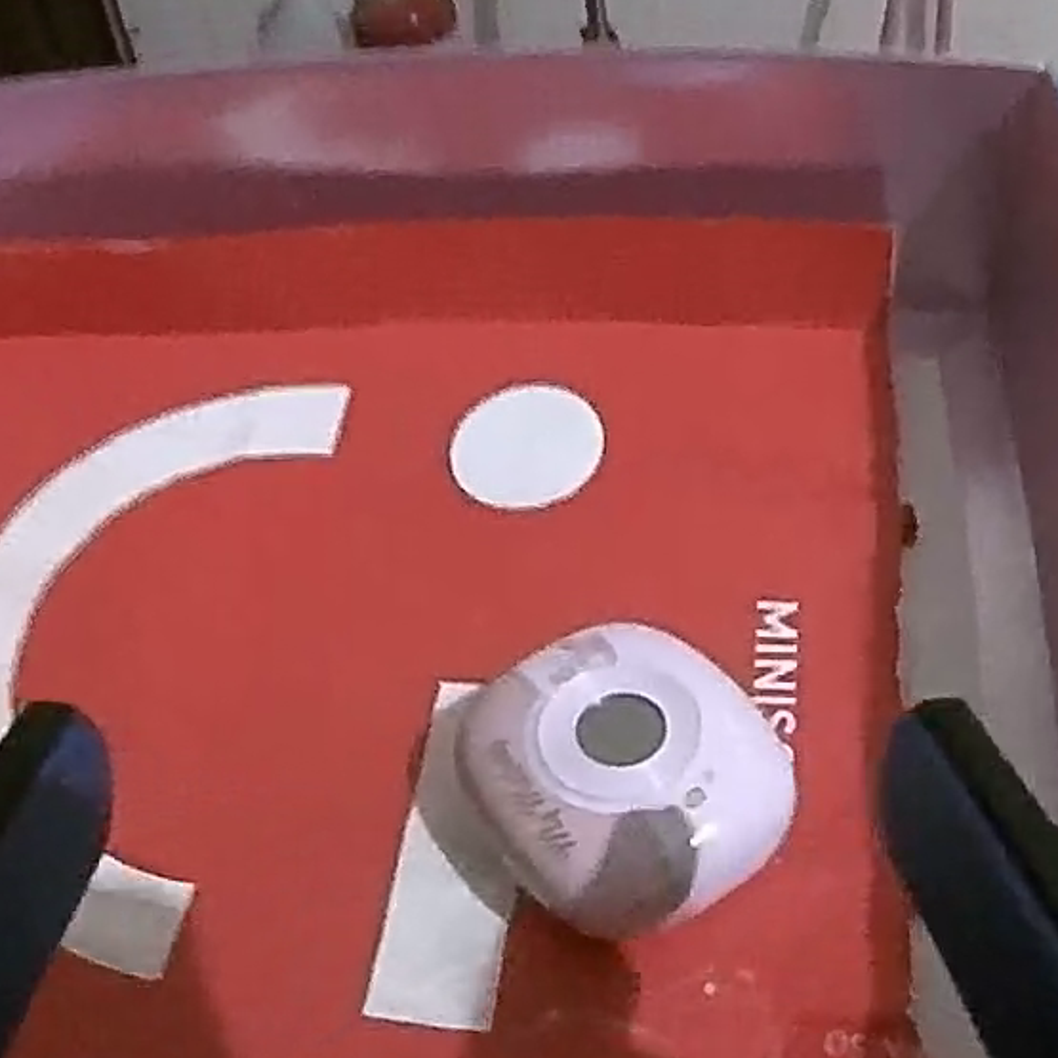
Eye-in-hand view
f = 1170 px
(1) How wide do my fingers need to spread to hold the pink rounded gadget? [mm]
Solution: 45
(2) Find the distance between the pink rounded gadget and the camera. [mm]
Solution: 163
